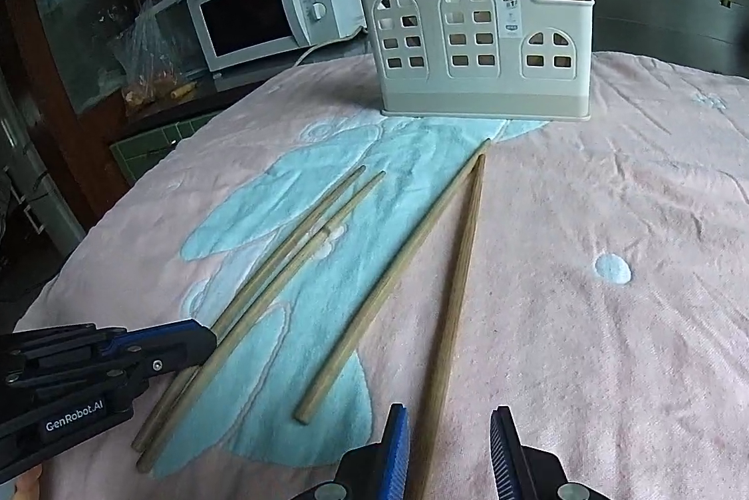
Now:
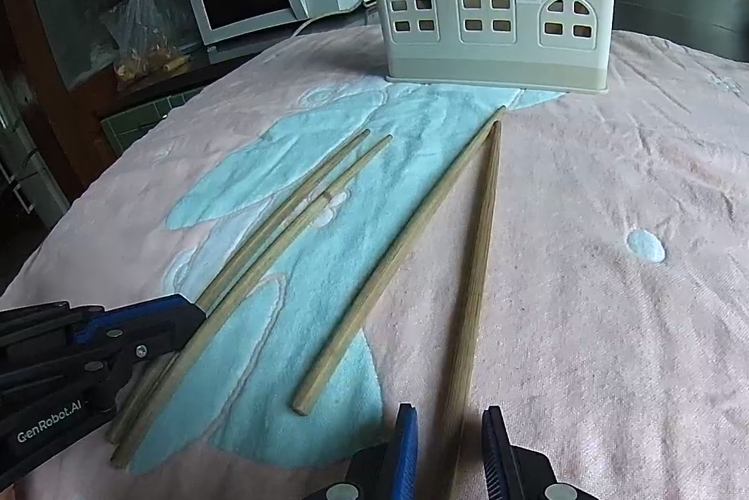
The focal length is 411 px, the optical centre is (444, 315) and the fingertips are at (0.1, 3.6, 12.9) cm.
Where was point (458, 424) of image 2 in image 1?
[434, 433]
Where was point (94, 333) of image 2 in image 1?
[116, 349]
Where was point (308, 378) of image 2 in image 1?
[309, 393]
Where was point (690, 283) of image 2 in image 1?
[652, 303]
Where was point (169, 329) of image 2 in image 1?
[182, 346]
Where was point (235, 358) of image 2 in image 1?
[246, 377]
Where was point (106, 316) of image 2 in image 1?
[127, 336]
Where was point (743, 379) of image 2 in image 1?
[699, 389]
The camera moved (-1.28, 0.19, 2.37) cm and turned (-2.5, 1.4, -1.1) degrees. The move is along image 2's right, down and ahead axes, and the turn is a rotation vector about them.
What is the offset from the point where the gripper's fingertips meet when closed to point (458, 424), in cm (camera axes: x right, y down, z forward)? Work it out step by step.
Match in image 1: (434, 433)
Lens distortion: small
Without the rotation = (434, 433) rotated by (2.5, -1.4, 1.1) degrees = (422, 414)
Disparity in x = 422 - 458 = -36 px
Pixels from centre = 422 - 444 = -22 px
Depth = (focal length * move right - pixels from centre * move ahead) / disparity = (411 * (-1.28) - (-22) * 2.37) / (-36) = (-526.08 - (-52.14)) / (-36) = -473.94 / (-36) = 13.2 cm
Right of the camera = (x - centre x) * depth / focal length = (458 - 444) * 13.2 / 411 = 0.4 cm
Down from the camera = (y - centre y) * depth / focal length = (424 - 315) * 13.2 / 411 = 3.5 cm
From the fingertips = (right, down, depth) - fingertips = (0.4, 3.5, 13.2) - (0.1, 3.6, 12.9) = (0.3, -0.1, 0.3) cm
Between the fingers? yes
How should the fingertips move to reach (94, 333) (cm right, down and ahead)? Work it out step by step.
Match in image 1: (116, 349)
Lens distortion: too large to triangulate
Depth by eye: about 11.1 cm
Right of the camera: about -13.0 cm
Down from the camera: about 0.7 cm
From the fingertips = (right, down, depth) - fingertips = (-13.0, 0.7, 11.1) - (0.1, 3.6, 12.9) = (-13.1, -2.9, -1.8) cm
Between the fingers? no
